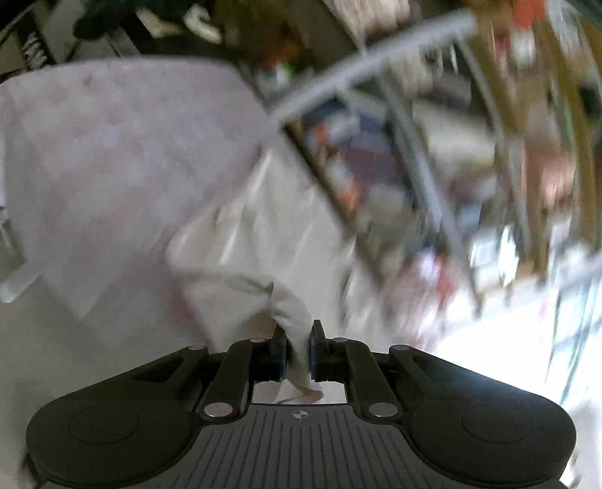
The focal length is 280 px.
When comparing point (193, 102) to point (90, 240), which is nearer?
point (90, 240)

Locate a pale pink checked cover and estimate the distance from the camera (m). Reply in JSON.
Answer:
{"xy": [105, 169], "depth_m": 0.208}

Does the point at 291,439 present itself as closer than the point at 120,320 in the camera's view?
Yes

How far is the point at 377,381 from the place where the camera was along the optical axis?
2.84 inches

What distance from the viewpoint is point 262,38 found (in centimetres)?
43.5

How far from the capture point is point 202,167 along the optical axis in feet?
1.090

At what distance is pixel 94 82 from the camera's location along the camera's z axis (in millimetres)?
204

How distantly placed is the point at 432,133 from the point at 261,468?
2.388 feet

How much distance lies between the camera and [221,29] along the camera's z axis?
15.19 inches

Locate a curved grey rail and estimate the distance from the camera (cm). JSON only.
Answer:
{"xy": [357, 64], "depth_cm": 52.1}

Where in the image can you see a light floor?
(56, 357)

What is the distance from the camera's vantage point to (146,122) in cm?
26.6

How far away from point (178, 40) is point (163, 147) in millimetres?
253

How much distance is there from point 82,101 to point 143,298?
217 mm

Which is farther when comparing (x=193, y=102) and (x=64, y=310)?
(x=193, y=102)

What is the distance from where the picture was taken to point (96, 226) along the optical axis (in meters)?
0.189

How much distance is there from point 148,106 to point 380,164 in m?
0.610

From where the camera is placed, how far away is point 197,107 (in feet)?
1.169

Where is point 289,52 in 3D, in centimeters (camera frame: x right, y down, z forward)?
(-2.6, -45.4, 49.1)

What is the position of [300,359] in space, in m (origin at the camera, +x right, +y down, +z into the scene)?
(-0.001, 0.043, 0.122)
